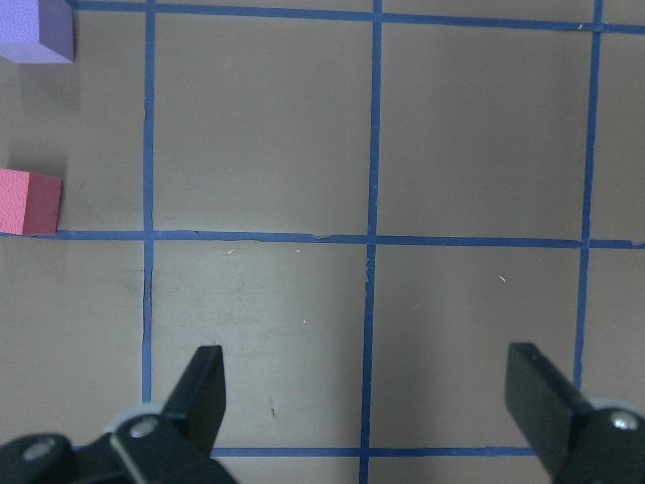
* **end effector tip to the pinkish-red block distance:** 0.420 meters
